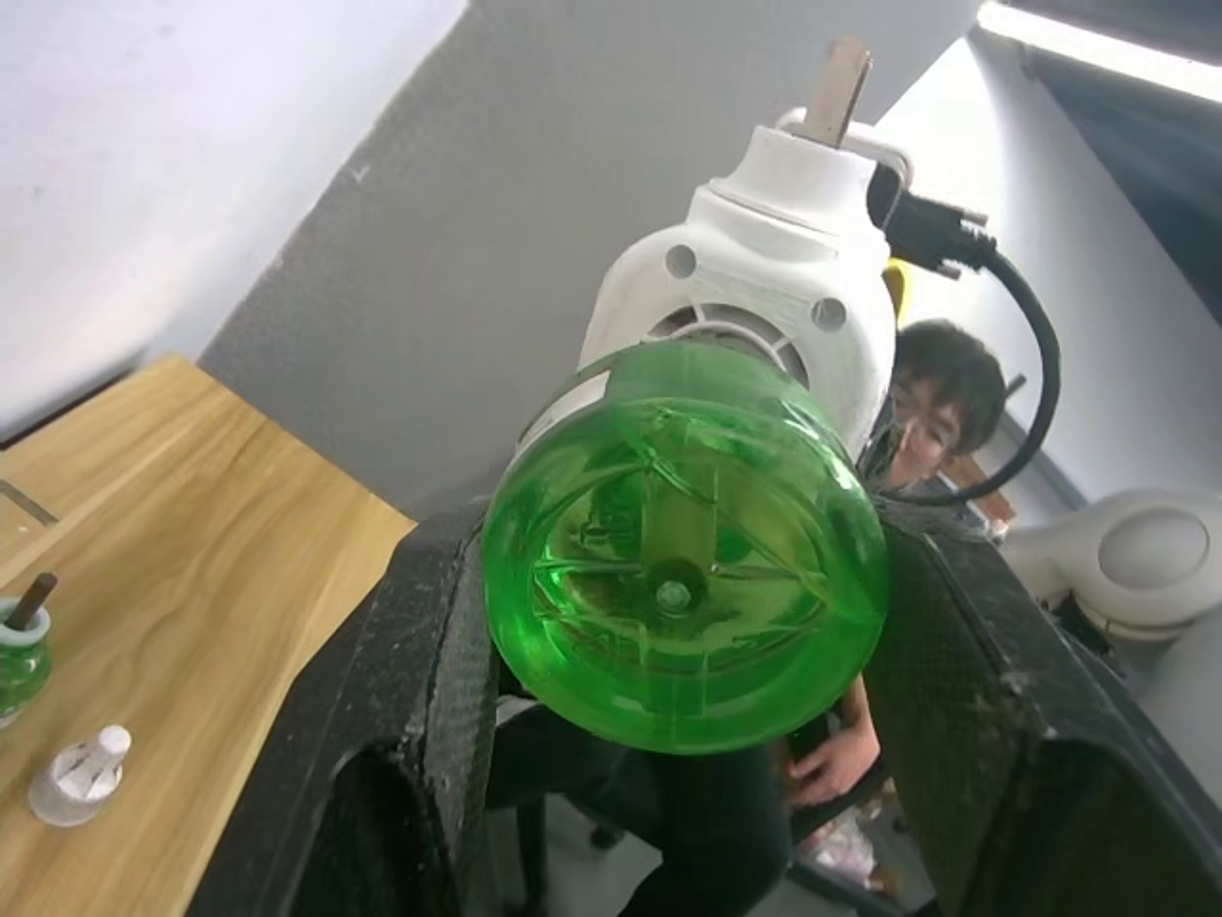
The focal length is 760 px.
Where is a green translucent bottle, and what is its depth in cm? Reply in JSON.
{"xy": [684, 553], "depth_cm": 8.5}
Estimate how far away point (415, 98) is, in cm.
67.7
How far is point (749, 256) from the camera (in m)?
0.137
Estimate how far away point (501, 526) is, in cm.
8.4
